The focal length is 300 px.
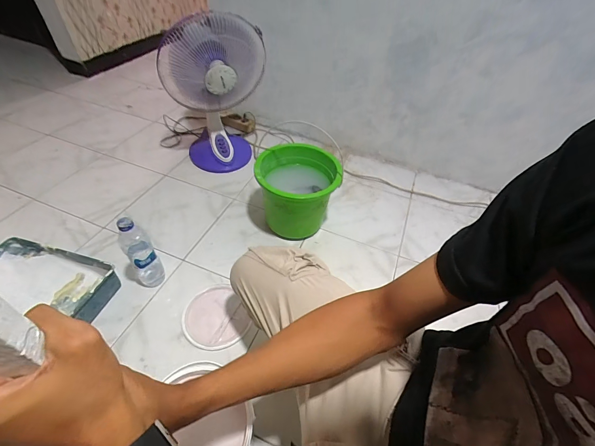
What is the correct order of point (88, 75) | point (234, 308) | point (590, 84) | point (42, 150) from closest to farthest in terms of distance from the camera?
point (234, 308)
point (590, 84)
point (42, 150)
point (88, 75)

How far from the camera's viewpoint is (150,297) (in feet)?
2.652

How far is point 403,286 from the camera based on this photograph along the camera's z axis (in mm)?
346

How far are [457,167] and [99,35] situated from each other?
6.759 ft

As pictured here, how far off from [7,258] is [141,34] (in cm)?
180.1

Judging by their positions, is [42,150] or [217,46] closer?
[217,46]

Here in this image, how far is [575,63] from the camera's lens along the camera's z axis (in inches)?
34.81

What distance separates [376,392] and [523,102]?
108.8 centimetres

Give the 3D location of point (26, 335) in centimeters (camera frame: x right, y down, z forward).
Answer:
(-16.1, 6.7, 17.7)

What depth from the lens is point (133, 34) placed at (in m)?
1.945

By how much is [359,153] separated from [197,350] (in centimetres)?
101.6

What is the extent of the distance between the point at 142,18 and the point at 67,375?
8.070 ft

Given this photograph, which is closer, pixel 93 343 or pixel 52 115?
pixel 93 343

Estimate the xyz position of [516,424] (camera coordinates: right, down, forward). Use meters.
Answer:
(0.183, 0.168, 0.248)

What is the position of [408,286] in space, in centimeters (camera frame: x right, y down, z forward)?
(12.6, 7.3, 33.9)

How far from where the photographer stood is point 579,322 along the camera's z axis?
0.194m

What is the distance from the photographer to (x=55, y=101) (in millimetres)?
1485

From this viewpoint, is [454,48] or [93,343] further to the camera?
[454,48]

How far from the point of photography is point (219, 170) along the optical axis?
120.5 centimetres

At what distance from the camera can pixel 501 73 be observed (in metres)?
0.991

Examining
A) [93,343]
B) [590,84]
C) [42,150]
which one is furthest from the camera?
[42,150]

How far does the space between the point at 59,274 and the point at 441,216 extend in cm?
121.2

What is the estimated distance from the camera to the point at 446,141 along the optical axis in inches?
46.58
